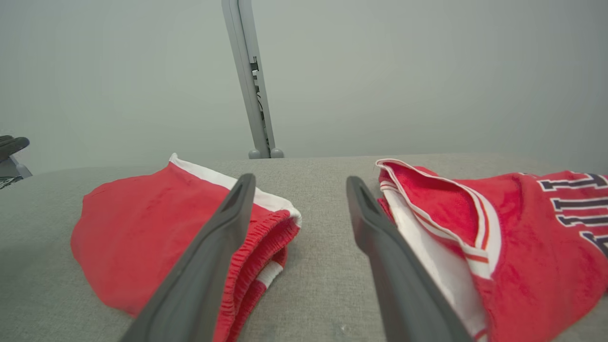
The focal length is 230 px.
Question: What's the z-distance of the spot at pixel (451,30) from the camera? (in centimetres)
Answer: The camera is 50.2 centimetres from the spot at pixel (451,30).

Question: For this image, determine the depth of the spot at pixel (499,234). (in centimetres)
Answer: It's 18.5 centimetres away.

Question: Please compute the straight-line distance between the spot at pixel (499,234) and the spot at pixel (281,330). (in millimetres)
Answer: Close to 188 millimetres.

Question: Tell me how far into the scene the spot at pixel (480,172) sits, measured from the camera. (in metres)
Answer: 0.324 metres from the camera.

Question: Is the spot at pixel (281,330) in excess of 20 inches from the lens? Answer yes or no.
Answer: no

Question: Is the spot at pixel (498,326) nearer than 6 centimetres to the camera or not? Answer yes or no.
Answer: no

